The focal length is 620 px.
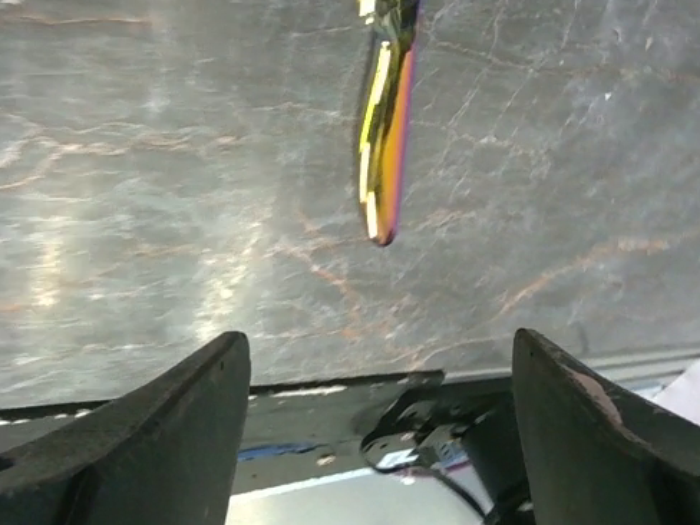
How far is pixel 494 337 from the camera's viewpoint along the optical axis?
38.1 centimetres

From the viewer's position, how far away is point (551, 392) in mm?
110

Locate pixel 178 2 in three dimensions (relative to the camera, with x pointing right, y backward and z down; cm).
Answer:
(-4.2, -15.5, -6.4)

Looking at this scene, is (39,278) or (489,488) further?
(489,488)

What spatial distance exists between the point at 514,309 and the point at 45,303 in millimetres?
248

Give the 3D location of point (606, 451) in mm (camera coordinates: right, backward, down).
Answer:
(35, -82, 26)

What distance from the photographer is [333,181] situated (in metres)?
0.22

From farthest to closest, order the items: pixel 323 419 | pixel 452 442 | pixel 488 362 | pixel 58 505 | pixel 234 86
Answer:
pixel 452 442 > pixel 488 362 > pixel 323 419 > pixel 234 86 > pixel 58 505

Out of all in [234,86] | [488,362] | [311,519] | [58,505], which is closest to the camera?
[58,505]

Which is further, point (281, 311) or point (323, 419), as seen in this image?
point (323, 419)

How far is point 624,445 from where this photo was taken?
7.9 cm

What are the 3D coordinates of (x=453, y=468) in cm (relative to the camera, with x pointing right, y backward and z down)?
(8.5, -49.7, 16.7)

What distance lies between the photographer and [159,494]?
0.09 meters

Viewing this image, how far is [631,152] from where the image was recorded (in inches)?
11.11

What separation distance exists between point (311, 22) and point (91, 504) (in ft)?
0.46

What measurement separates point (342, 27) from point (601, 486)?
14.0 centimetres

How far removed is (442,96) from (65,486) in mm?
177

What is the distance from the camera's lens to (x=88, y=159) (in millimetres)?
179

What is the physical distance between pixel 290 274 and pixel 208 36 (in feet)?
0.36

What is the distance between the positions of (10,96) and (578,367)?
5.80 inches

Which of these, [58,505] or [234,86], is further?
[234,86]

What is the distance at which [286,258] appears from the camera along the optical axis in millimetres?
246

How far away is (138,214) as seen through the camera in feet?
0.66
